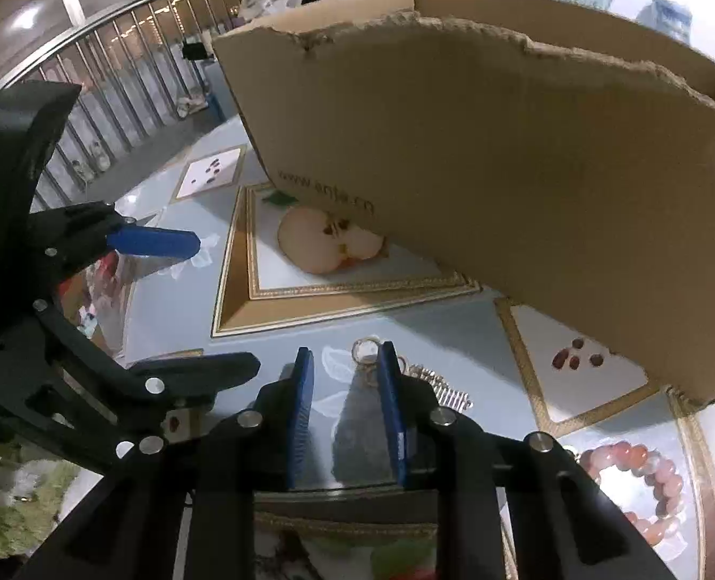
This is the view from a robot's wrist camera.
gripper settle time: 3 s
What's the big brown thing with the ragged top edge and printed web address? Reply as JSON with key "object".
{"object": "cardboard box"}

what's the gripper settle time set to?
The gripper settle time is 3 s.

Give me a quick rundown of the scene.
Black gripper fingers with blue pads are over a table with a fruit-patterned cover. A cardboard box takes up the upper right, with a pink beaded bracelet below it and some small metallic jewelry near the fingertips. A metal railing is visible in the background at upper left.

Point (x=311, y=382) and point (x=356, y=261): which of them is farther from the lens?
Point (x=356, y=261)

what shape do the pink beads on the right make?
A round loop

